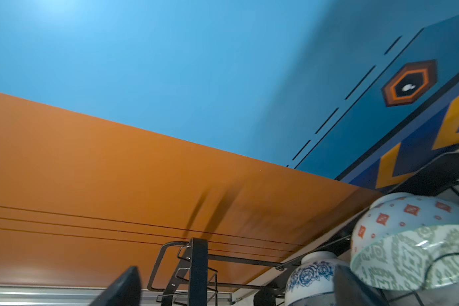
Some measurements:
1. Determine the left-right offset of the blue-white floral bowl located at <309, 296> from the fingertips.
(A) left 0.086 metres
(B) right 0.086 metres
(B)
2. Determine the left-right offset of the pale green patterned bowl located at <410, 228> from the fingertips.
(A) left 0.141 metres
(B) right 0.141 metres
(B)
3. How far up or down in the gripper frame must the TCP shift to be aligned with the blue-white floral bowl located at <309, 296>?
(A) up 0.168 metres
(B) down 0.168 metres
(B)
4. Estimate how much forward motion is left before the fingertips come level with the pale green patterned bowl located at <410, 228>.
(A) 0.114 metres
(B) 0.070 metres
(B)
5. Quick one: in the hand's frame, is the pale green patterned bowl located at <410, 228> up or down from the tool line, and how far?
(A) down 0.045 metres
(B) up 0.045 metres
(A)
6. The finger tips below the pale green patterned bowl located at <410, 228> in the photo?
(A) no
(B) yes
(B)
